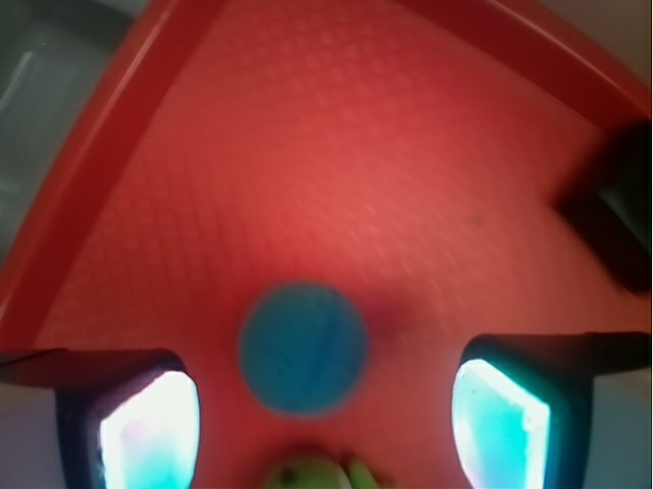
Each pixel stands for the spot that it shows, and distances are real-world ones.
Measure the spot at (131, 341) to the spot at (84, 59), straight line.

5.4 inches

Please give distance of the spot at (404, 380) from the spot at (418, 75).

4.8 inches

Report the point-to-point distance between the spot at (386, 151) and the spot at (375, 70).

1.3 inches

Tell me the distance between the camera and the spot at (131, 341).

5.5 inches

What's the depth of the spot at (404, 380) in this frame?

5.2 inches

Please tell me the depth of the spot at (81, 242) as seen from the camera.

5.5 inches

